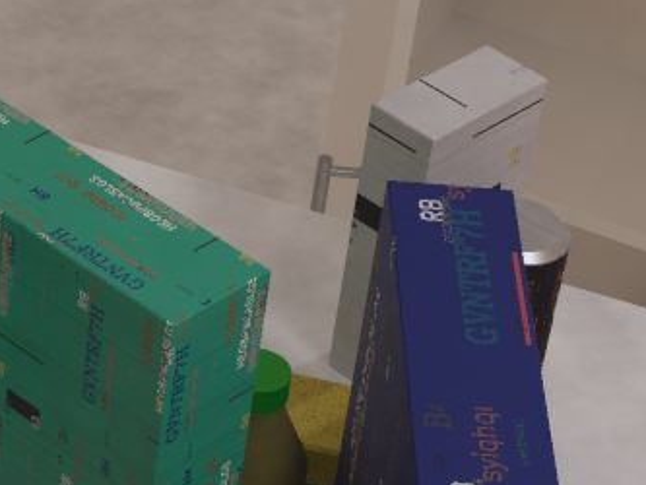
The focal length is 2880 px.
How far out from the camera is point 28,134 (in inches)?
42.28

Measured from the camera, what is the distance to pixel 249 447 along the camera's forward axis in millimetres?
1235

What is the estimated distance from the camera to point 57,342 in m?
1.040

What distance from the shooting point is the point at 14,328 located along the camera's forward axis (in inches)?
41.52

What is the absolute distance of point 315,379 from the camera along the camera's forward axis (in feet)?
4.745
